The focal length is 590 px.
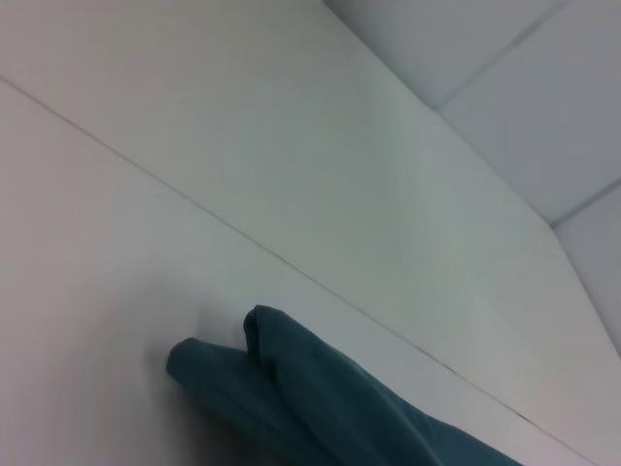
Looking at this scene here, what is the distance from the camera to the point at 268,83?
0.52 meters

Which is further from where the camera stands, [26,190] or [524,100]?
[524,100]

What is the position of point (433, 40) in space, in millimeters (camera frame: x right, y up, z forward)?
(191, 292, 883)

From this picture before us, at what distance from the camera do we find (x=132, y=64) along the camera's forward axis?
0.37m

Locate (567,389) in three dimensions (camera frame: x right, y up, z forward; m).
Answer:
(0.285, -0.166, 0.648)

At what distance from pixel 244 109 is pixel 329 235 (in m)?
0.12

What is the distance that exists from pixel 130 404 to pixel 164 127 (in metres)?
0.18

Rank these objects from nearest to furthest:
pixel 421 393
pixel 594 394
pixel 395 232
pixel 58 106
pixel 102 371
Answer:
pixel 102 371, pixel 58 106, pixel 421 393, pixel 395 232, pixel 594 394

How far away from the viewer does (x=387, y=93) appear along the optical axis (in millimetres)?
807

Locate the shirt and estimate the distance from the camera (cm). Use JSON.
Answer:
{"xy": [310, 399], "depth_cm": 24.6}

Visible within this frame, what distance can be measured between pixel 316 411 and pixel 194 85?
26.3 centimetres

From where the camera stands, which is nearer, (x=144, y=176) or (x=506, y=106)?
(x=144, y=176)

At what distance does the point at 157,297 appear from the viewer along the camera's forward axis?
276 mm

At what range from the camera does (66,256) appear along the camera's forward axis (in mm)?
251

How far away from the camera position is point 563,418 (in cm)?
58.6

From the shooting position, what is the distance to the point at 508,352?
0.58m

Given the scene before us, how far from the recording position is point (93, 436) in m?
0.21

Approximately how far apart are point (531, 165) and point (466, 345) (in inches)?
25.27
